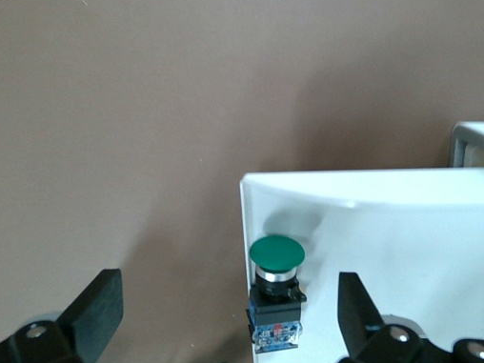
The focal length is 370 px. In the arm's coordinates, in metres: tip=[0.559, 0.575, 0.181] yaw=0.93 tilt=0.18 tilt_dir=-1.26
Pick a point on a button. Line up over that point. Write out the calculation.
Button: at (276, 283)
Spot straight below the gripper: (255, 195)
Error right in the picture ≈ 0.016 m
Error up in the picture ≈ -0.055 m
Picture right, in the arm's axes = (cos(yaw), sin(yaw)) = (cos(0.93), sin(0.93)) = (0.598, 0.802)
Picture up, in the arm's axes = (-sin(yaw), cos(yaw)) = (-0.802, 0.598)
Move = error right × picture right + error up × picture up = 0.016 × (0.598, 0.802) + (-0.055) × (-0.802, 0.598) = (0.054, -0.020) m
Goal = tip + move = (0.559, 0.575) + (0.054, -0.020) = (0.613, 0.555) m
Length of the move = √(0.054² + (-0.020)²) = 0.058 m
Lined up before the move (within 0.02 m)? 0.058 ≥ 0.02, so no
